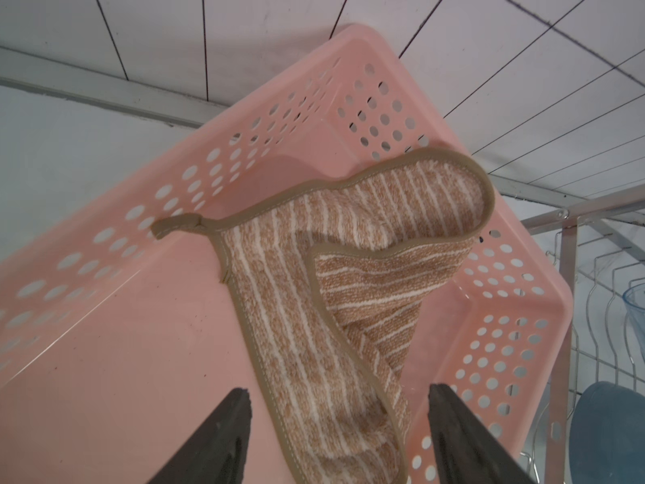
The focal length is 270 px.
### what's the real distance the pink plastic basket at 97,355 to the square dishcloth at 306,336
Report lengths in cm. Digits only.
12.9

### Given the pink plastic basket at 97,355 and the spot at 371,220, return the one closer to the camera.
pink plastic basket at 97,355

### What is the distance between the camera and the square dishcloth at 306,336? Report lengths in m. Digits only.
0.202

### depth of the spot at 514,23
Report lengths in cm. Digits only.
16.9

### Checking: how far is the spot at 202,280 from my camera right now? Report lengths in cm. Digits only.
18.6

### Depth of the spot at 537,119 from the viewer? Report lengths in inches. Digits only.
10.0

